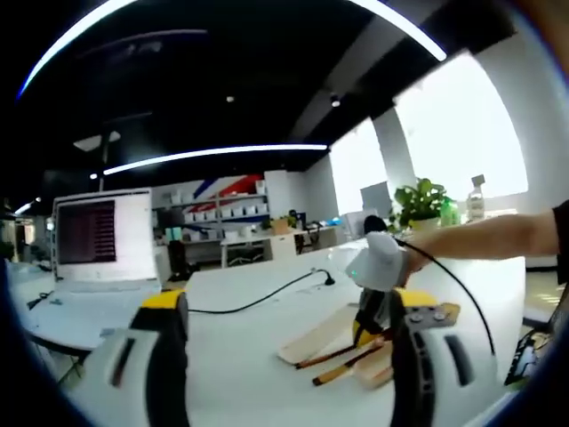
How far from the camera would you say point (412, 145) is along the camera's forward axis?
2.301 m

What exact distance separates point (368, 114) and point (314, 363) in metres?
3.696

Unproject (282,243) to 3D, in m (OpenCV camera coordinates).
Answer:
(-0.109, 0.515, 2.998)

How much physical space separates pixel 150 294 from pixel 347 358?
1.249ft

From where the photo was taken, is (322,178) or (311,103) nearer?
(311,103)

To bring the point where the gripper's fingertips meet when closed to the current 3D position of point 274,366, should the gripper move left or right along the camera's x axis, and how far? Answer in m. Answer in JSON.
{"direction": "left", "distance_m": 0.022}

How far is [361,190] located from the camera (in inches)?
127.13

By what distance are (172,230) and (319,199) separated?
3921 millimetres

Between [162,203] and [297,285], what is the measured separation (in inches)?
211.39

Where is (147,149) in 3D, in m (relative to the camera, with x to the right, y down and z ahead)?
(-3.049, -1.345, 2.965)

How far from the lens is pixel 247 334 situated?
0.336 m

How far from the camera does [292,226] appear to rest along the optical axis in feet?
11.123

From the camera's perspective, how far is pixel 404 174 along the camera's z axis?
251.8cm

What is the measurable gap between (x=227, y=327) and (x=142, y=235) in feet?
0.968

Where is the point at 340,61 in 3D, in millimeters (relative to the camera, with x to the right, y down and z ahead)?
(632, -1818, 1647)

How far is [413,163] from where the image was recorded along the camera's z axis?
2.339m

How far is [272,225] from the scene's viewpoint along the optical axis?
3.133 m

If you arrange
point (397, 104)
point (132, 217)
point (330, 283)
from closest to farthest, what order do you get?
point (132, 217) < point (330, 283) < point (397, 104)

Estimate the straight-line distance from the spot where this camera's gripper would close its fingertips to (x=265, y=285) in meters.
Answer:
0.602

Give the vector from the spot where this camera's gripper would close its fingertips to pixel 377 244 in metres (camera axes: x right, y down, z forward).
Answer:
(0.108, -0.012, 0.077)

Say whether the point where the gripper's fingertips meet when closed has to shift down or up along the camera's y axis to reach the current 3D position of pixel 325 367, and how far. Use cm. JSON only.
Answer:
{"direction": "down", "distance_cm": 19.2}

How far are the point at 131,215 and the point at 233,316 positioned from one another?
36.8 cm

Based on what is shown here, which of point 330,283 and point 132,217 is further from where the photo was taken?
point 330,283

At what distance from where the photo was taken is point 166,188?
15.119ft

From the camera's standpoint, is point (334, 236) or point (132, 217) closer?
point (132, 217)

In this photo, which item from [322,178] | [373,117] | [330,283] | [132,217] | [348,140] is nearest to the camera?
[132,217]

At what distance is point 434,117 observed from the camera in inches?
70.08
